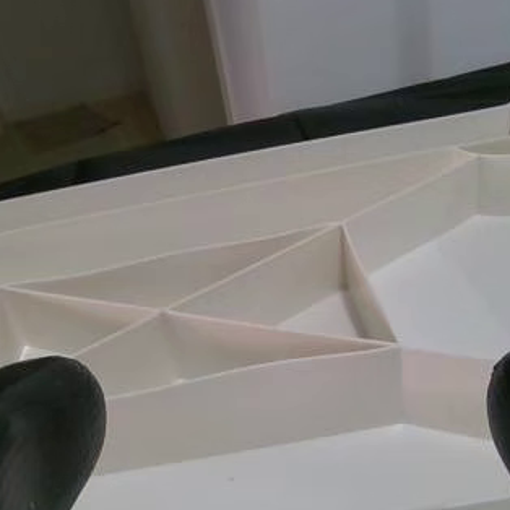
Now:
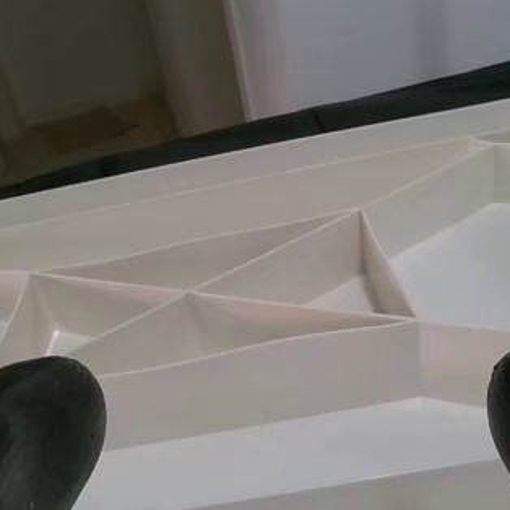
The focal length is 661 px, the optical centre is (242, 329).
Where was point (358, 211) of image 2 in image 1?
[339, 225]
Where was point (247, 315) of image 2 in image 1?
[223, 336]
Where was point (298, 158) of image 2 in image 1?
[278, 167]
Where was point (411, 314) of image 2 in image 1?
[393, 339]
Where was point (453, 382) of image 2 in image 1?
[438, 409]
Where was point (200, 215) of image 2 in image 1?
[177, 225]
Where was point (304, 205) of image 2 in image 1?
[284, 216]
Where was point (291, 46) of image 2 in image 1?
[273, 48]
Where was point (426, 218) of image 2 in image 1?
[409, 232]
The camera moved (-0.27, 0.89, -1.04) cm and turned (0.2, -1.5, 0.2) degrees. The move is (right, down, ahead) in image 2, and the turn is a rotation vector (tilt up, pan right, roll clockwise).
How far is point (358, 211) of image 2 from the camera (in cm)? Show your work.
Match in image 1: (339, 225)
Lens distortion: small
Corrected for the turn = (339, 225) rotated by (-0.2, 1.5, -0.2) degrees = (356, 227)
Disparity in y = 227 - 211 = 16 px
Pixels from centre = 227 - 329 = -102 px
Depth = (focal length * move down - pixels from centre * move ahead) / disparity = (661 * 0.89 - (-102) * (-1.04)) / 16 = (588.29 - 106.08) / 16 = 482.21 / 16 = 30.1 cm
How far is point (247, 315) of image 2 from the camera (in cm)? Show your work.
Match in image 1: (223, 336)
Lens distortion: small
Corrected for the turn = (223, 336) rotated by (-0.2, 1.5, -0.2) degrees = (240, 338)
Disparity in y = 338 - 315 = 23 px
Pixels from centre = 338 - 329 = 9 px
Depth = (focal length * move down - pixels from centre * move ahead) / disparity = (661 * 0.89 - 9 * (-1.04)) / 23 = (588.29 - (-9.36)) / 23 = 597.65 / 23 = 26.0 cm
